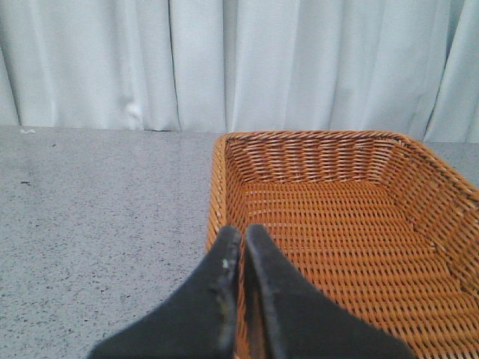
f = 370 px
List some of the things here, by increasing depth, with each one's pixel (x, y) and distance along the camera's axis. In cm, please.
- brown wicker basket: [388, 230]; 37.6 cm
- white curtain: [407, 66]; 57.9 cm

